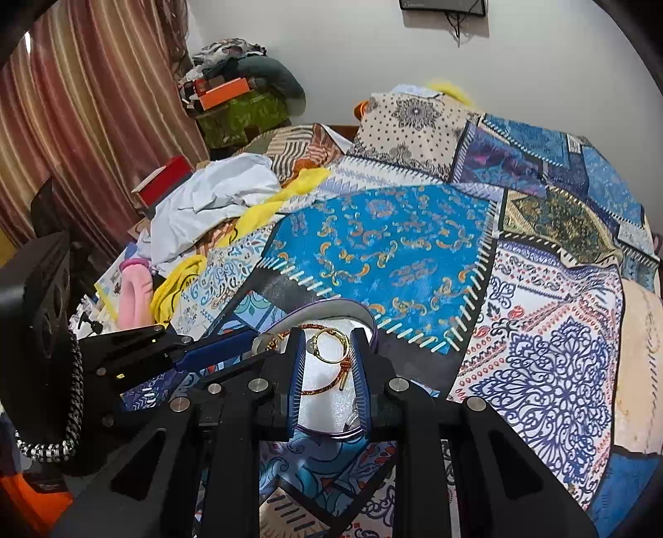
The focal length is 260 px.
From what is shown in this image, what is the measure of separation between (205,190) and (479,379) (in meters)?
0.780

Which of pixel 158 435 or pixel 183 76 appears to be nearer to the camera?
pixel 158 435

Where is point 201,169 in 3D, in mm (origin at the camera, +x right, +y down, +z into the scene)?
(-411, -353, 748)

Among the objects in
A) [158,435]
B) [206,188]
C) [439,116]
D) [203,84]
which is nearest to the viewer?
[158,435]

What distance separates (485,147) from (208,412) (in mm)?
592

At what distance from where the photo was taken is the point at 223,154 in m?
1.481

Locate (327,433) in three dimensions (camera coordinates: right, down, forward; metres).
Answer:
(0.003, 0.095, 0.131)

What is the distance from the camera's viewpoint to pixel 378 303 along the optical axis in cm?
22.0

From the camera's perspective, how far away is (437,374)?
0.167m

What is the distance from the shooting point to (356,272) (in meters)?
0.241

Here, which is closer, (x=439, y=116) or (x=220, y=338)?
(x=220, y=338)

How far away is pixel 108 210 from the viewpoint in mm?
1116

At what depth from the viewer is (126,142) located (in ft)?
3.578

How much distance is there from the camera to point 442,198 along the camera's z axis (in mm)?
306

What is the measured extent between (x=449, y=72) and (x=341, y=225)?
125.0 cm

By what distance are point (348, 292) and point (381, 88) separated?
138.2 centimetres

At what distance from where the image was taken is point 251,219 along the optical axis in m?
0.413
